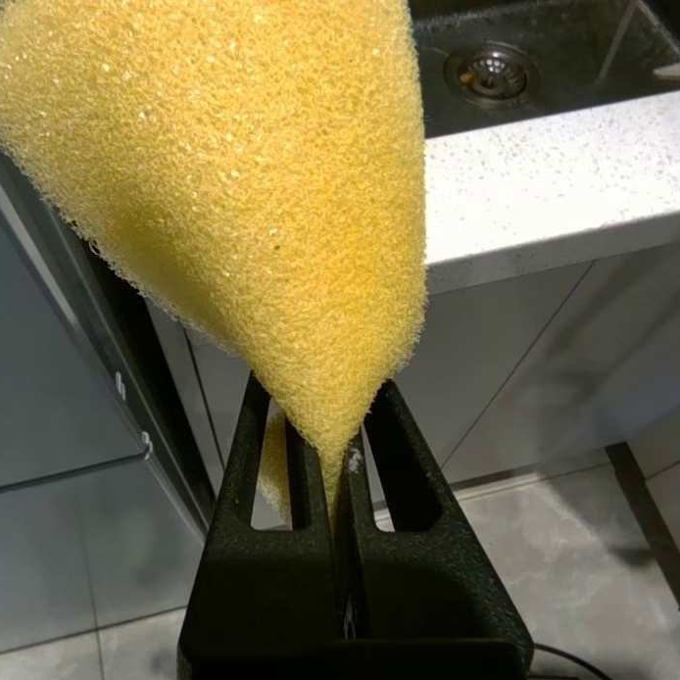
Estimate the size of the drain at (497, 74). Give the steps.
Actual span ~ 11.1 cm
Endpoints: (446, 74), (537, 74)
Span in pixels = 537 - 446 = 91 px
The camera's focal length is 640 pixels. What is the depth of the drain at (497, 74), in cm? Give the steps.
Distance from the camera = focal length * actual span / span in pixels = 640 * 11.1 / 91 = 78.1 cm
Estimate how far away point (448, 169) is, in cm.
42.6
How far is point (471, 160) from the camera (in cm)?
42.9
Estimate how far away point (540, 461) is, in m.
1.035
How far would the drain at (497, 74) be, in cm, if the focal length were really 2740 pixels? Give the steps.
Distance from the camera = focal length * actual span / span in pixels = 2740 * 11.1 / 91 = 334.2 cm
